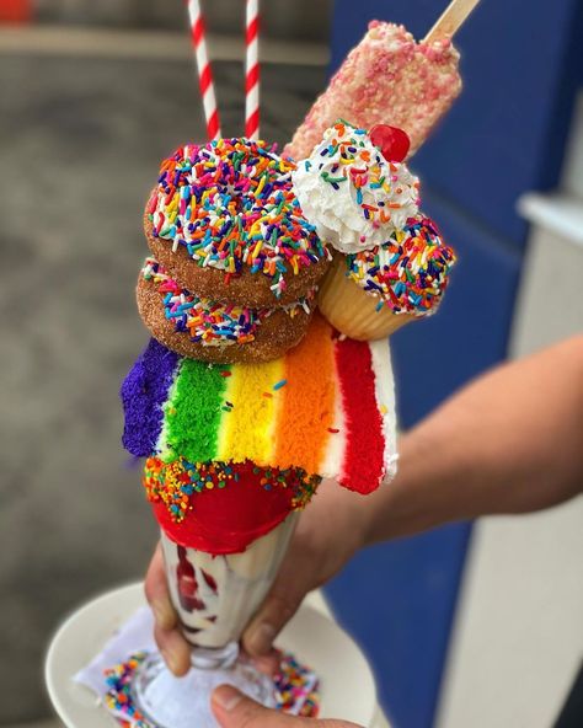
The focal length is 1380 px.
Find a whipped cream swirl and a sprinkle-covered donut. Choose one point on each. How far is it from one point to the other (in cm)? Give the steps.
Whipped cream swirl: pixel (354, 191), depth ≈ 59.6 cm
Sprinkle-covered donut: pixel (234, 224), depth ≈ 59.0 cm
Offset across the image ≈ 5.4 cm
Depth offset = 59.6 - 59.0 = 0.6 cm
Distance = √(offset across the image² + depth offset²) = √(5.4² + 0.6²) = 5.4 cm
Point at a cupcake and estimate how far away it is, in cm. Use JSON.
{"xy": [372, 233], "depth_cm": 60.1}
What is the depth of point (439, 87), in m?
0.63
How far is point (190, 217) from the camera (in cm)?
59.0
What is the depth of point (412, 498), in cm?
86.0
